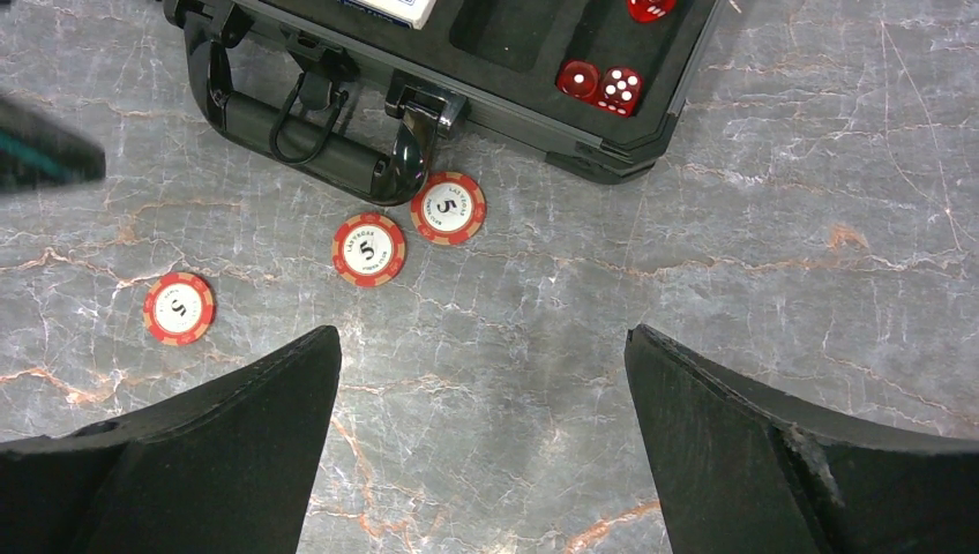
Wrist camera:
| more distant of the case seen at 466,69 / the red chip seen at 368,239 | the red chip |
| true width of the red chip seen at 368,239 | 4 cm |
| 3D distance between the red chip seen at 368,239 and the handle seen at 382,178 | 4 cm |
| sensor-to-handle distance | 25 cm |
